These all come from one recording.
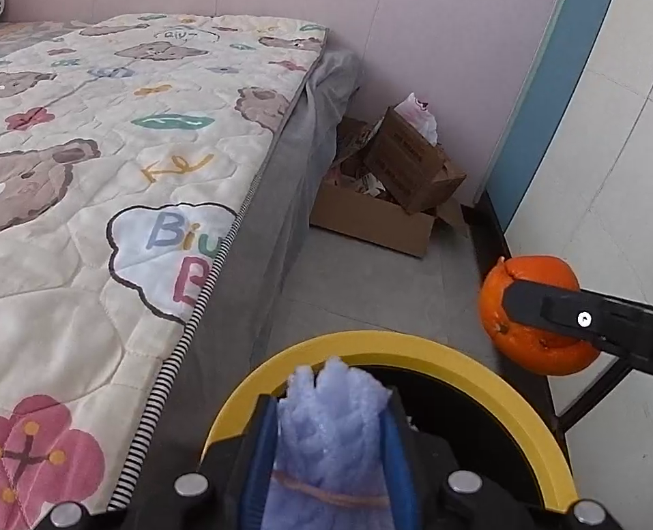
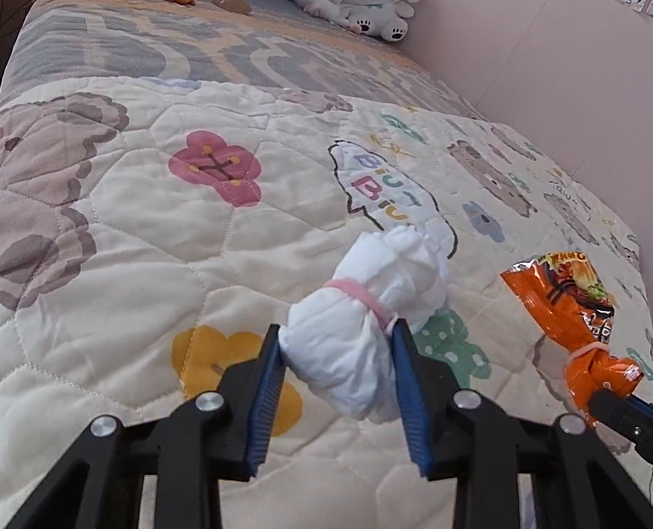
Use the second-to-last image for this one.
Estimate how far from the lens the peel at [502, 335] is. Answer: About 18.0 centimeters
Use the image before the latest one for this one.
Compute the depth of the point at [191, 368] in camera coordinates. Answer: About 26.7 centimeters
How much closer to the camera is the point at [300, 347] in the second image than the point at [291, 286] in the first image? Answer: 106.7 centimeters
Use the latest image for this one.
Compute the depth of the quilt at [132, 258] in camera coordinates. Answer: About 18.0 centimeters
